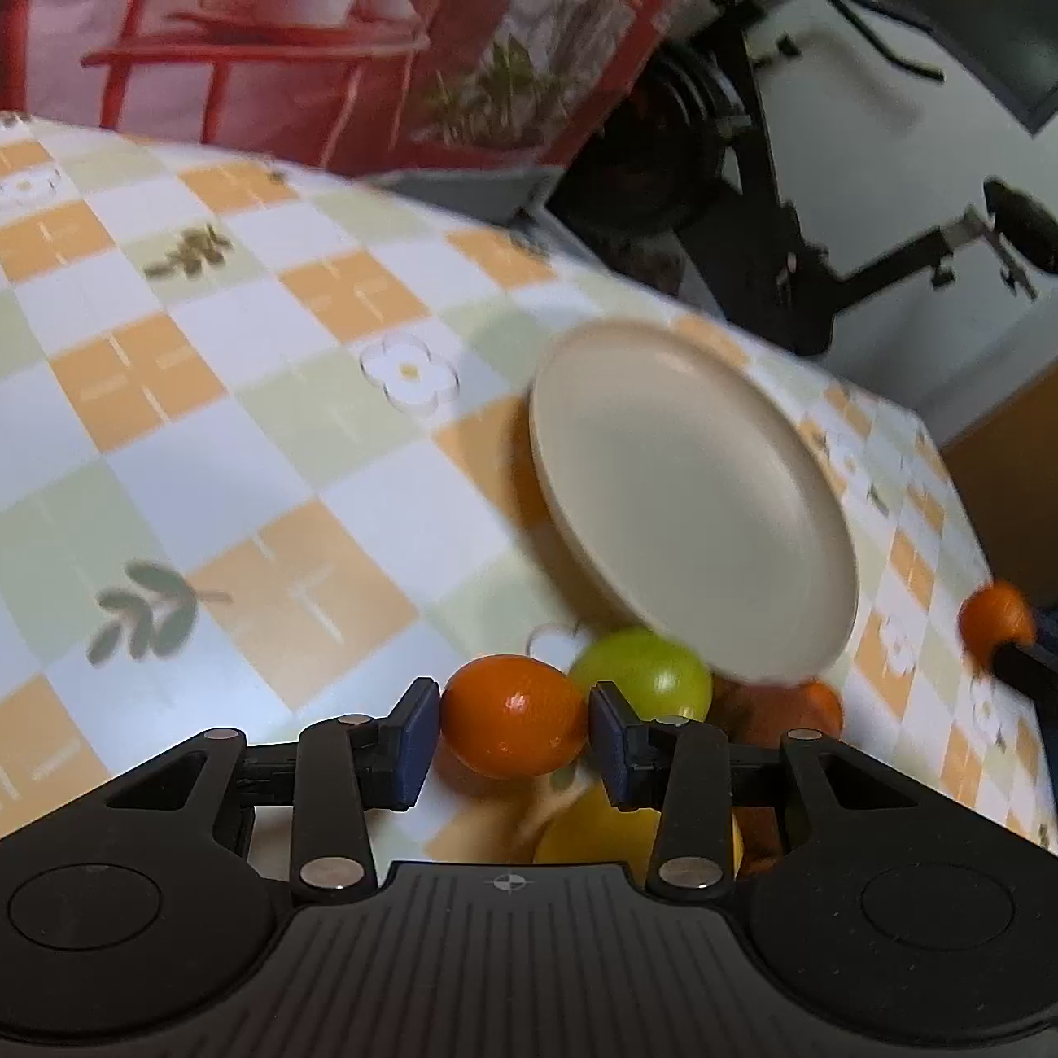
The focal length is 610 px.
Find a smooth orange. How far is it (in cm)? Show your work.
Position in the image: (512, 714)
Edge pixels: (514, 655), (514, 778)
Apparent size = 778 - 655 = 123 px
Real size ≈ 3.3 cm
Distance from the camera = focal length * real size / apparent size = 610 * 3.3 / 123 = 16.4 cm
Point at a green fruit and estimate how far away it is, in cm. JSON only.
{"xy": [656, 674], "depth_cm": 17.8}
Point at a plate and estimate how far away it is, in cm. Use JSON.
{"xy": [688, 494], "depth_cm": 28.3}
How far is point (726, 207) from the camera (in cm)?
103.1
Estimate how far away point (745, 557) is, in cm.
28.3
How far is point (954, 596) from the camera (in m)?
0.391
